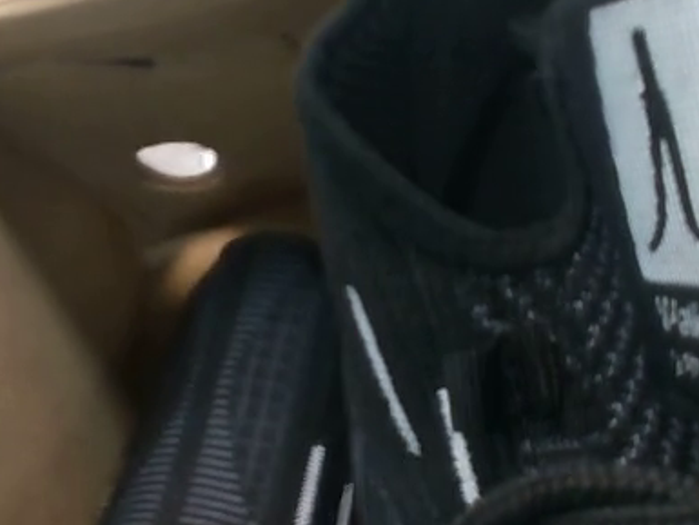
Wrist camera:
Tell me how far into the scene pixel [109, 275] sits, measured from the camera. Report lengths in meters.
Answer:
0.342 m.
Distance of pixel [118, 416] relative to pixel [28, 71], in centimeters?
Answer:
11.0 cm.
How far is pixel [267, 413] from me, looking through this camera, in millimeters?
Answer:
276 mm.
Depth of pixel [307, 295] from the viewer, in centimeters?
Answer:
29.4 cm.
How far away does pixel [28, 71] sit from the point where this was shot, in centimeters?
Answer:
28.1 cm.
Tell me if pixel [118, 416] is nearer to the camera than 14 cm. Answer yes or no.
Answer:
No.
